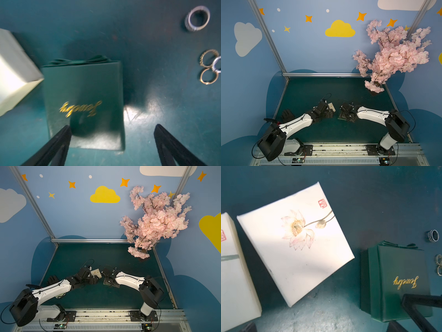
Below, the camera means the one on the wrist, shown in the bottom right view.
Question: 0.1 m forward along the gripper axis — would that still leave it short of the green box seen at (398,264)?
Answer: no

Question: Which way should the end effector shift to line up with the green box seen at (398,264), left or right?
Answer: right

